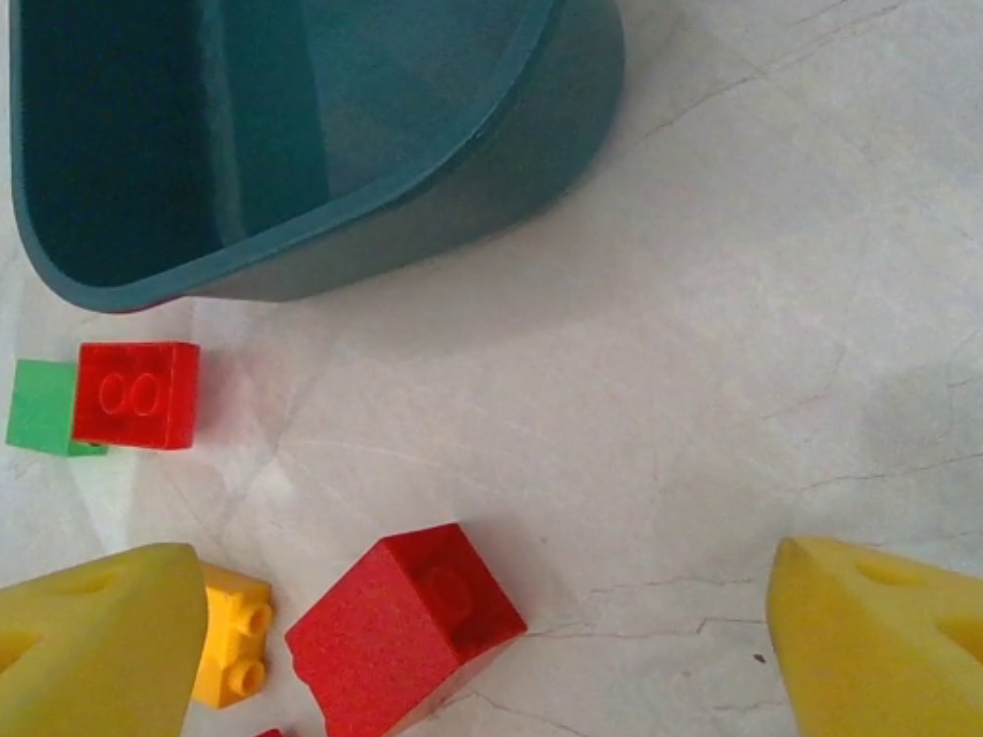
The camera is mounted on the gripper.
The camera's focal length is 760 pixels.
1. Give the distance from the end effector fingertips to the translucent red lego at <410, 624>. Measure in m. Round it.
0.08
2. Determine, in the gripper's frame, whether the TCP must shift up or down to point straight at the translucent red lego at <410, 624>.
down
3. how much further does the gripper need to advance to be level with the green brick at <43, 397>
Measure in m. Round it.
0.15
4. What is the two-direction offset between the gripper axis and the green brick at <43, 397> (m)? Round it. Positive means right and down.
[-0.15, 0.08]
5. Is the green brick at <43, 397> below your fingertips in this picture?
no
